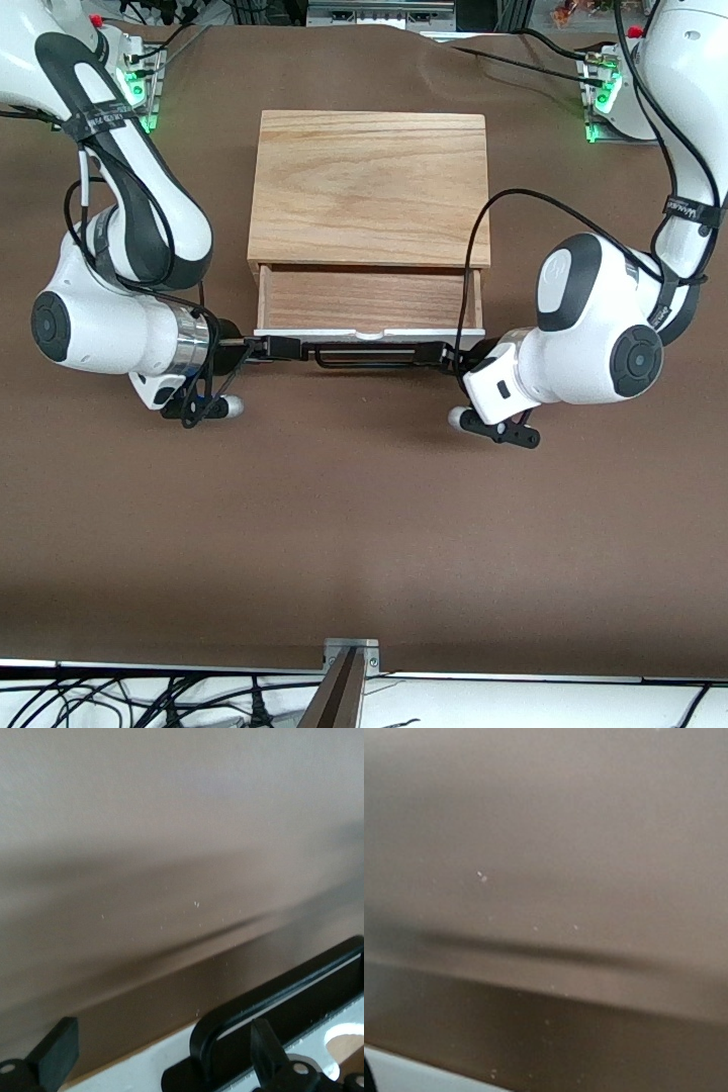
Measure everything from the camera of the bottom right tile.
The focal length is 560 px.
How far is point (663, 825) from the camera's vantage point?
23.7cm

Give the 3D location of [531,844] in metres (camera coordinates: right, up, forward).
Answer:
(-0.007, 0.032, 0.276)

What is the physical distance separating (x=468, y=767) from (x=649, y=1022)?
15.6 centimetres

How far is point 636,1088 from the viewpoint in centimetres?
29.4

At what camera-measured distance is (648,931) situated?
0.847 ft

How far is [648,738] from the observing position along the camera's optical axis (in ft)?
0.75

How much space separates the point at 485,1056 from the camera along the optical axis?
35.2cm

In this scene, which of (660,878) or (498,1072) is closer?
(660,878)

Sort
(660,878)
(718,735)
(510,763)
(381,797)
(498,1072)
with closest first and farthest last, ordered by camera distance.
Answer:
(718,735), (660,878), (510,763), (381,797), (498,1072)

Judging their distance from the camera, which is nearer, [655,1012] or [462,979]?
[655,1012]

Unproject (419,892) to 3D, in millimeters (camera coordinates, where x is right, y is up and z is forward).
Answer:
(-76, 10, 333)

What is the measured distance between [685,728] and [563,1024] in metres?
0.17

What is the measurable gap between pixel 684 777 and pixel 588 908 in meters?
0.08

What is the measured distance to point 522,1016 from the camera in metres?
0.32

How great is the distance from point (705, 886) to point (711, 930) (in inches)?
0.77

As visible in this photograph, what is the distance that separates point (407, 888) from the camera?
0.34m

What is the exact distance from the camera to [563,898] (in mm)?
277

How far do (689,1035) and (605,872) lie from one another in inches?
3.43

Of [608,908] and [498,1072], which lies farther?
[498,1072]

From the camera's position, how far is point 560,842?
26.7 cm

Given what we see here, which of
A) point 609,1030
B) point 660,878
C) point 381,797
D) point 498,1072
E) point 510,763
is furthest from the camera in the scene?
point 498,1072

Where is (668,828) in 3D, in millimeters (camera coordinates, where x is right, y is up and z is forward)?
(51, 35, 236)

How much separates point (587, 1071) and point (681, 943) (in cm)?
10.1
